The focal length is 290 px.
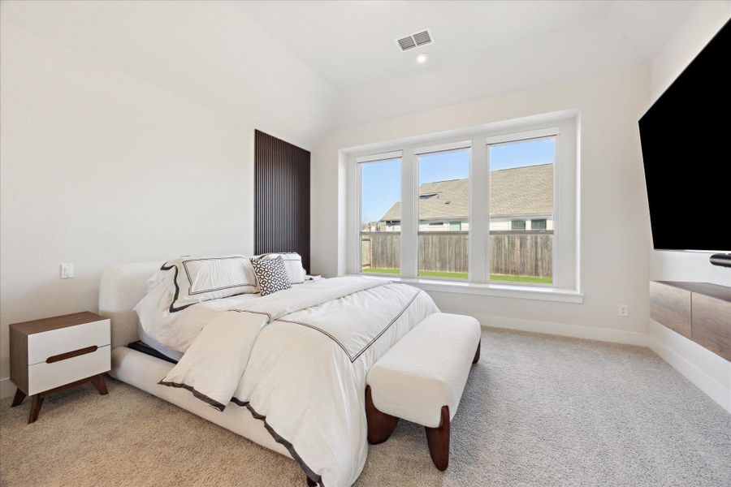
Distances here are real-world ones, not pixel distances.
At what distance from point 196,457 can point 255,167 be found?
10.2ft

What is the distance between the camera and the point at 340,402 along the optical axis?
1266 millimetres

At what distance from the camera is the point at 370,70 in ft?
11.4

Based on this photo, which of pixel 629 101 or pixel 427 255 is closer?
pixel 629 101

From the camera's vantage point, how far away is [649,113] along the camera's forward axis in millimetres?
1897

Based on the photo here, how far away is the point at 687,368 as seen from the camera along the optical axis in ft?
7.27

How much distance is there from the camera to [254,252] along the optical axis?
12.2 ft

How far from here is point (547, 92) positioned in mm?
3219

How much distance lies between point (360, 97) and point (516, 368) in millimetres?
3657

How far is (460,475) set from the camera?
1325 millimetres

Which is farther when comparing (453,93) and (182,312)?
(453,93)

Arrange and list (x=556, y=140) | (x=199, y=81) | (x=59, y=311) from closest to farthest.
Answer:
(x=59, y=311) → (x=199, y=81) → (x=556, y=140)

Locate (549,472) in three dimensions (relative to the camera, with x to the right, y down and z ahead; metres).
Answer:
(0.84, 1.05, 1.33)

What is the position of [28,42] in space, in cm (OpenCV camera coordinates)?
(-232, -138, 199)

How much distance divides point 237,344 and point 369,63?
325 cm

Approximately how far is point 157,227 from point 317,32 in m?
2.43

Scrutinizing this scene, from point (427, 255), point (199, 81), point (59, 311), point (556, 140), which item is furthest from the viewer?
point (427, 255)

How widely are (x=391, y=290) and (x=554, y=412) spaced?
1.33m

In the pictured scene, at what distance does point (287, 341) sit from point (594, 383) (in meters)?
2.26

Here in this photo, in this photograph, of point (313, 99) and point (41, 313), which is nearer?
point (41, 313)

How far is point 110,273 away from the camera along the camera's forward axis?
7.43ft

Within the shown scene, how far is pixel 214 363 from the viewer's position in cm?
154

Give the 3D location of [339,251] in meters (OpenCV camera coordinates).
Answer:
(-0.40, 0.12, 4.59)
